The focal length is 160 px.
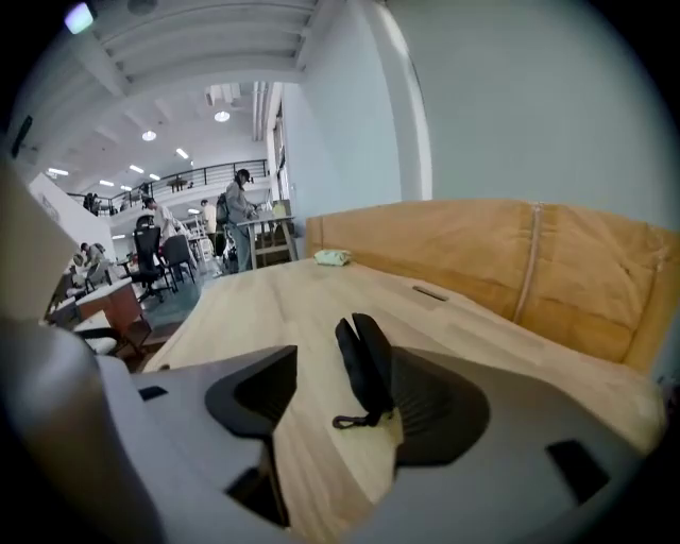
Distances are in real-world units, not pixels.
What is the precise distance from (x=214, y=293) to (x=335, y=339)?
0.528 m

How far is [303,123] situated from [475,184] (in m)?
1.722

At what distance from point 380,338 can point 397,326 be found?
0.480 ft

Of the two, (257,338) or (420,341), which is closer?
(420,341)

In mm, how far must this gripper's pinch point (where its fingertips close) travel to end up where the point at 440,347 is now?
244

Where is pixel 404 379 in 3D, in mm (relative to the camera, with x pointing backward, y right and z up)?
(-72, 34, -60)

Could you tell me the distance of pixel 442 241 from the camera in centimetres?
41.7

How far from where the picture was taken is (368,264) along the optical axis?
0.767 meters

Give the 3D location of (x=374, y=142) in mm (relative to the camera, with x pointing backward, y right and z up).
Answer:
(-599, 155, 551)

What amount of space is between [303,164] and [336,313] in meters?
1.736

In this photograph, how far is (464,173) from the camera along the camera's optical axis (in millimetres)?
476

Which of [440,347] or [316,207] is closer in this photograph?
[440,347]

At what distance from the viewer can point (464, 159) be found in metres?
0.457

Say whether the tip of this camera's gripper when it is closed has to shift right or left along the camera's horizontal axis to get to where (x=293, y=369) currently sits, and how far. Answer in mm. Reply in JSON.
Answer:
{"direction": "left", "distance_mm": 21}

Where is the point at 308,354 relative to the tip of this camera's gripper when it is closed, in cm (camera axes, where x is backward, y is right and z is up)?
(-15.3, -4.8, -10.2)

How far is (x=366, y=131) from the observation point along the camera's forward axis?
0.622 m

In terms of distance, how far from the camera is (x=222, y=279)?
67.1 cm

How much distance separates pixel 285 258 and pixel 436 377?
8.546ft

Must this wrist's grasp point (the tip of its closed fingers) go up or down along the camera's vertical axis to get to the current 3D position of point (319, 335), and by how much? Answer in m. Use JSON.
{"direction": "down", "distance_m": 0.086}

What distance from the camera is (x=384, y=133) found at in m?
0.532

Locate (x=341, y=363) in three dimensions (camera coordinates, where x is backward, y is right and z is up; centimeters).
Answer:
(-23.7, 0.3, -15.8)

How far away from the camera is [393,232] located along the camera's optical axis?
0.584 m

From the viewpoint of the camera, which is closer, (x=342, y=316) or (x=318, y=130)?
(x=342, y=316)

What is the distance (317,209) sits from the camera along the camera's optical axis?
1.404 metres

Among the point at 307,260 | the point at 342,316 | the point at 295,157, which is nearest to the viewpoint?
the point at 342,316

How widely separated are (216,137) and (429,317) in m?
6.305

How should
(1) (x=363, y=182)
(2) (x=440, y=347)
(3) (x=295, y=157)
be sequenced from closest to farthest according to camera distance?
1. (2) (x=440, y=347)
2. (1) (x=363, y=182)
3. (3) (x=295, y=157)
